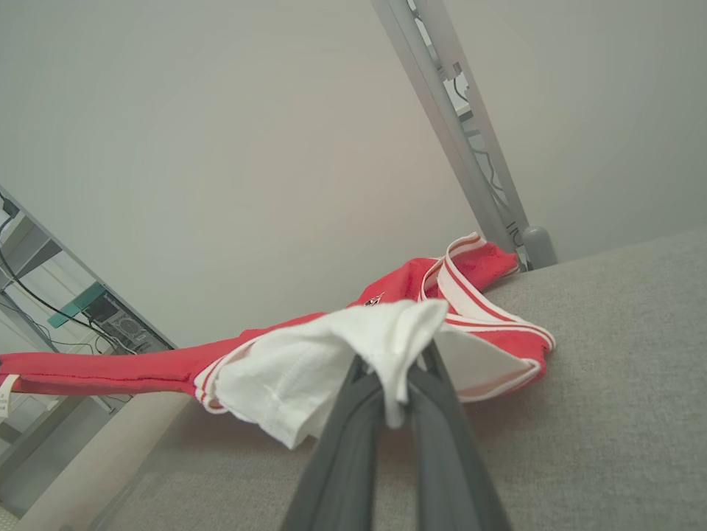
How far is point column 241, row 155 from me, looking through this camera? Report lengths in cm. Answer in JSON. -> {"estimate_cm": 67.1}
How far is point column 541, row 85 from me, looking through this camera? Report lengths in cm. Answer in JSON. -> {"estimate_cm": 46.1}
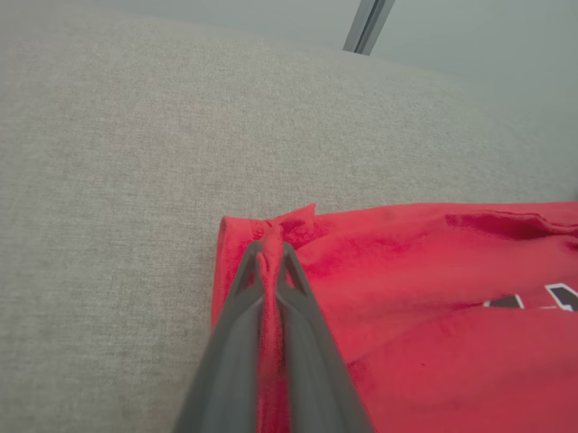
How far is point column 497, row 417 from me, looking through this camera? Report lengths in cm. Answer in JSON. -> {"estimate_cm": 11.8}
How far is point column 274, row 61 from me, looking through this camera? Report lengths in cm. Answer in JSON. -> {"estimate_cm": 27.6}
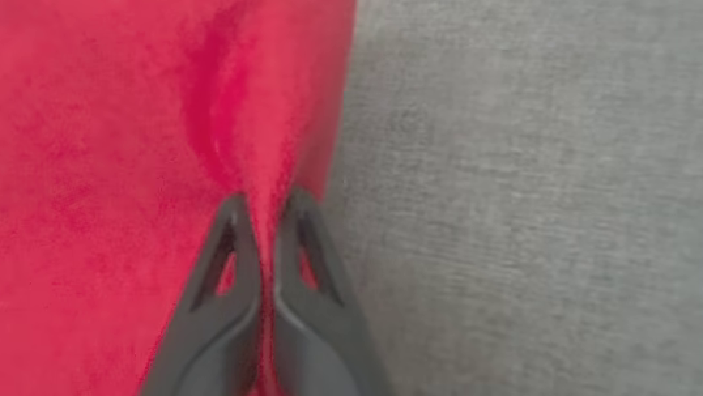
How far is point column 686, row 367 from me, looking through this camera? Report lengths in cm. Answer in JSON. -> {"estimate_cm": 11.4}
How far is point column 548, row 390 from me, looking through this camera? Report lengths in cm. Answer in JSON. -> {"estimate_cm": 12.0}
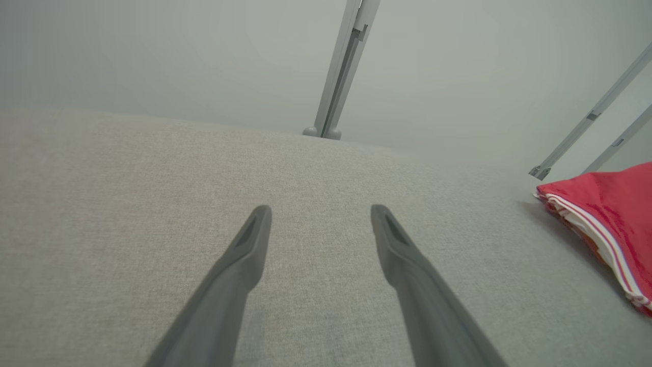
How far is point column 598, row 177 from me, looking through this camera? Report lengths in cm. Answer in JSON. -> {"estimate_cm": 34.8}
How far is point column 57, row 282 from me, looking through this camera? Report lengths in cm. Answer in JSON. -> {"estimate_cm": 13.6}
